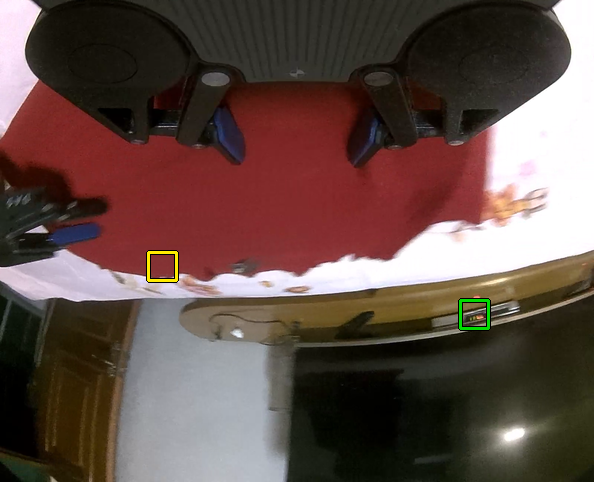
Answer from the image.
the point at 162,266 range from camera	0.296 m
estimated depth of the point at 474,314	0.632 m
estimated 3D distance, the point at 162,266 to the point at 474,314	0.764 m
